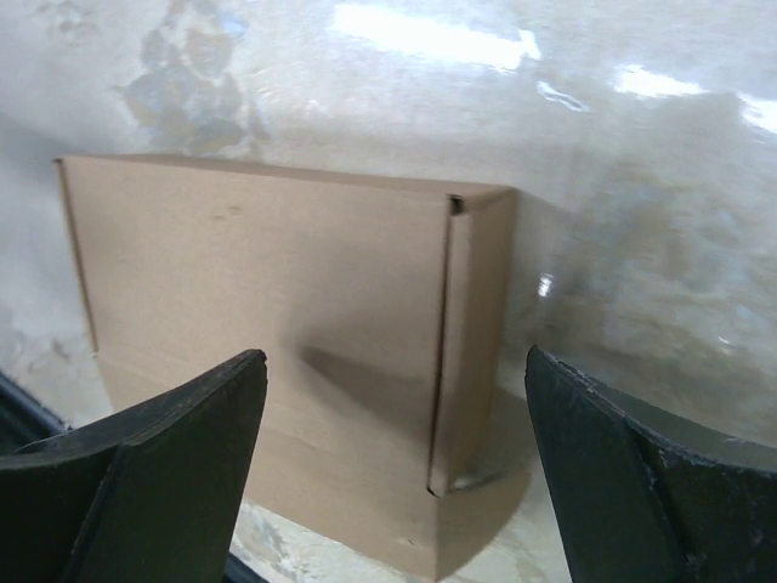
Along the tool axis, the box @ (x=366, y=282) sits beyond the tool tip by 1.0 cm.
